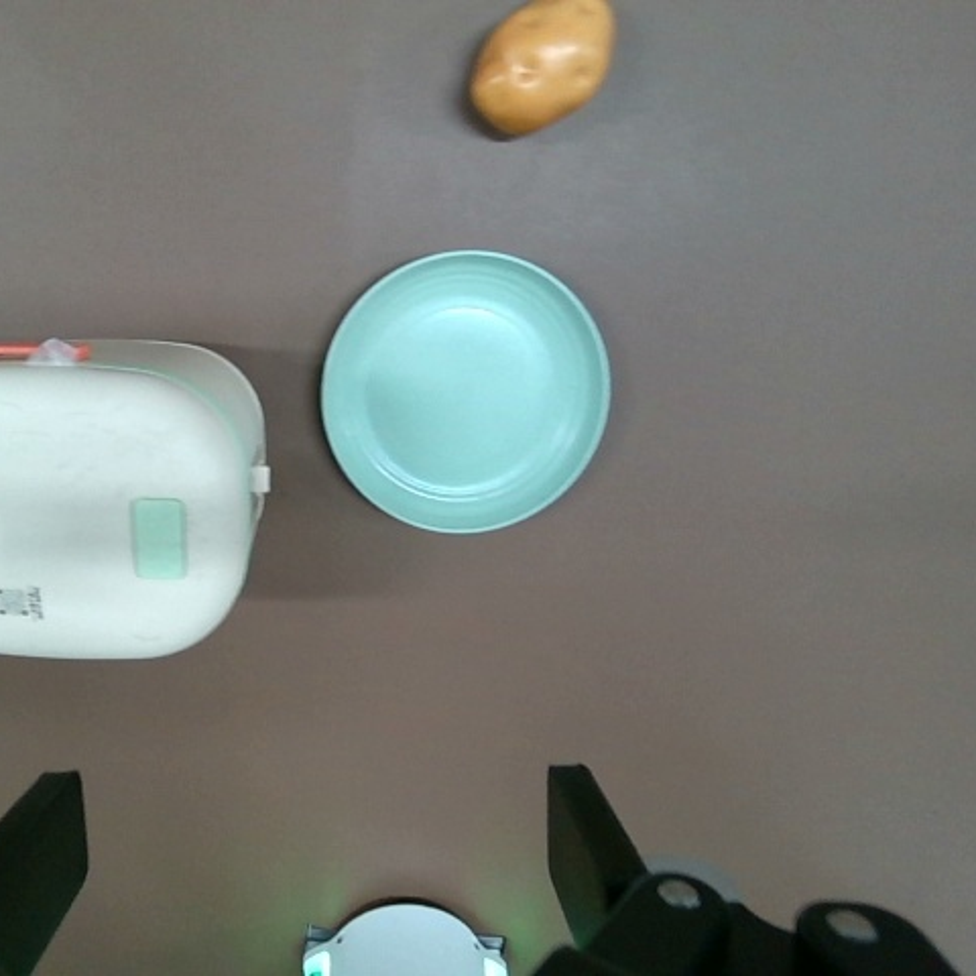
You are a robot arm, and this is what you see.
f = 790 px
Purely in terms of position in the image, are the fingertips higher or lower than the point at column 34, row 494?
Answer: lower
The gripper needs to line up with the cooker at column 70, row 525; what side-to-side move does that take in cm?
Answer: left by 14.6 cm
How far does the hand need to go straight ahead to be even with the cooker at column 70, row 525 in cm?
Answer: 24.6 cm
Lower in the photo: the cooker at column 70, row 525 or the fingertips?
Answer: the fingertips
